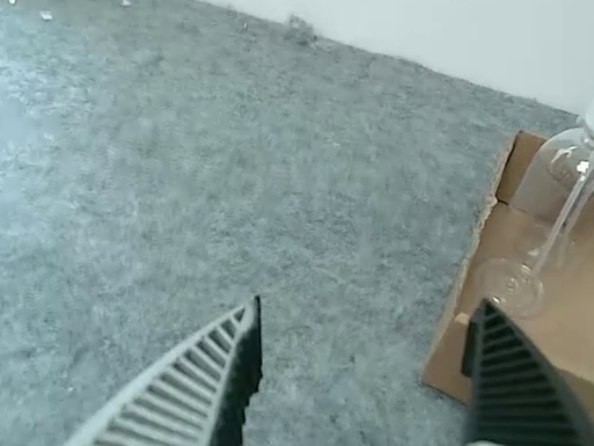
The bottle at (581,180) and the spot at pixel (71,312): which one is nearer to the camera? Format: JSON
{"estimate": "bottle at (581,180)"}

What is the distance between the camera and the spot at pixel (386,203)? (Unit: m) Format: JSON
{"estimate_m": 0.321}

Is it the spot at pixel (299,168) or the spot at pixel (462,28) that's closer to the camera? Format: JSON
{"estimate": "spot at pixel (299,168)"}

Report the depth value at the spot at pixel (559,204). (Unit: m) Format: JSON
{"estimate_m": 0.226}

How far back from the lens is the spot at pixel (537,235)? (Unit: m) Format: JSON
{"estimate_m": 0.250}

